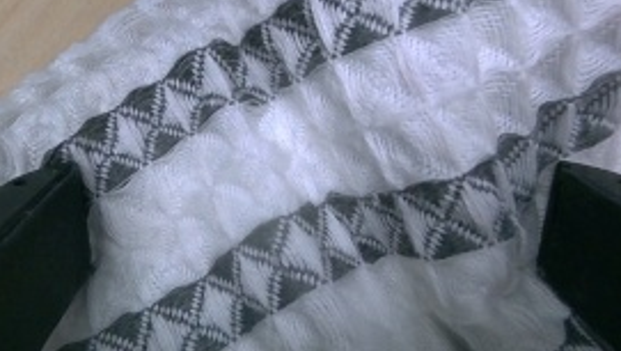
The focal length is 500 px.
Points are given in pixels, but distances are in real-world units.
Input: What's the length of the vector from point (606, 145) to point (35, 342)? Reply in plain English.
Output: Measured point to point, point (606, 145) and point (35, 342) are 3.7 in apart.
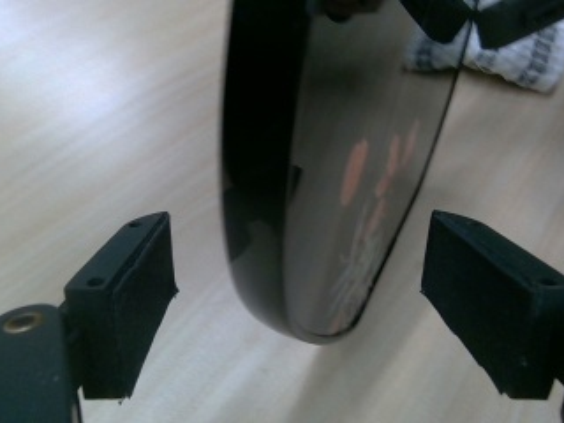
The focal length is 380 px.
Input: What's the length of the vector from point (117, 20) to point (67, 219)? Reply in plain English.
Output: Measured point to point, point (117, 20) and point (67, 219) are 8.5 in apart.
